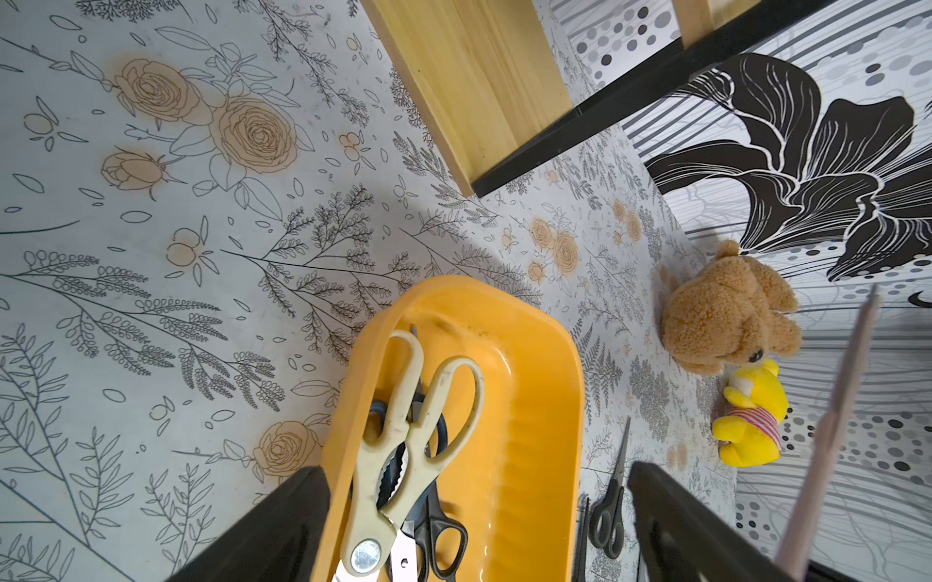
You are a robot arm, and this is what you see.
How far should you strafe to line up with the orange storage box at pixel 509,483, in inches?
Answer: right by 1.2 inches
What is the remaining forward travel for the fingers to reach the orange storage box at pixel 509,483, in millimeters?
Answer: 101 millimeters
